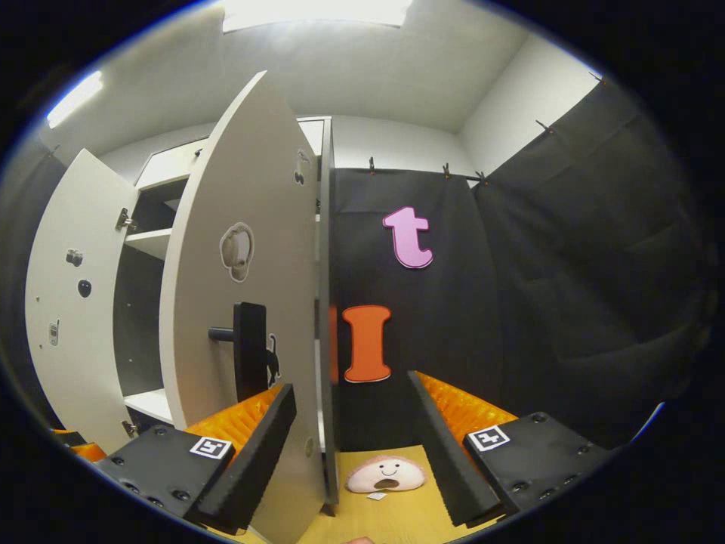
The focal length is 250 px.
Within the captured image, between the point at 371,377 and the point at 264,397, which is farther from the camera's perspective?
the point at 371,377

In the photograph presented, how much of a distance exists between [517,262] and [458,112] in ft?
4.28

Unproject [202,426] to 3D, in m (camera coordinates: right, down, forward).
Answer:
(-0.072, 0.082, 0.070)

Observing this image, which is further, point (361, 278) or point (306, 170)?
point (361, 278)

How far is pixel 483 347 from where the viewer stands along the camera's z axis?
0.71 metres

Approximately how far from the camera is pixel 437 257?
0.79m

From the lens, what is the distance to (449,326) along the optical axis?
0.73 meters

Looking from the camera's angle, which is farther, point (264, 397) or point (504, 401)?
point (504, 401)

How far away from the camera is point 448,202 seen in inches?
33.82

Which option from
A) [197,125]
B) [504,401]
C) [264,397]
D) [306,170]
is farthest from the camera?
[197,125]

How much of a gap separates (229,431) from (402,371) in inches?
27.77

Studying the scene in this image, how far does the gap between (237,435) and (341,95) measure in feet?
5.63

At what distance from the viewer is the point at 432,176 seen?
0.90 metres

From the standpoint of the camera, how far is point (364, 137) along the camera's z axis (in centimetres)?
125.7

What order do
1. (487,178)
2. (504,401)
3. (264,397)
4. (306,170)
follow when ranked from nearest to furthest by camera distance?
(264,397), (306,170), (504,401), (487,178)

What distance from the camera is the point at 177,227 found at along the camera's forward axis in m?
0.12

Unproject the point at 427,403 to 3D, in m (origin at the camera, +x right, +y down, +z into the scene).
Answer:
(0.034, 0.075, 0.102)

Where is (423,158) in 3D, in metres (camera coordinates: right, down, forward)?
(0.375, -0.764, 1.260)

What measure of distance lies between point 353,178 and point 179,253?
0.85 meters

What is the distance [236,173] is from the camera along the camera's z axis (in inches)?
6.66

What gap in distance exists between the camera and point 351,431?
66.0cm

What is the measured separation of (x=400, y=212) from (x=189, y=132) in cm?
166.4

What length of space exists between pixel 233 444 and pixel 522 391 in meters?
0.88
